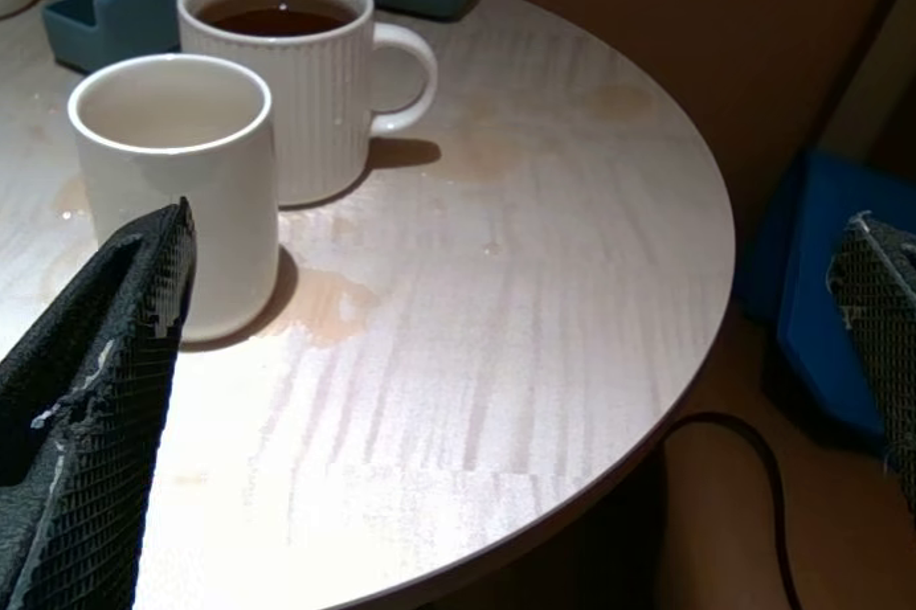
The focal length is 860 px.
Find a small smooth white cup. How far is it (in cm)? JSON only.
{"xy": [172, 127], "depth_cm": 34.5}
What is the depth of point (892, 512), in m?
0.688
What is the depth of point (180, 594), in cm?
27.1
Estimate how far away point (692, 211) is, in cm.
44.8
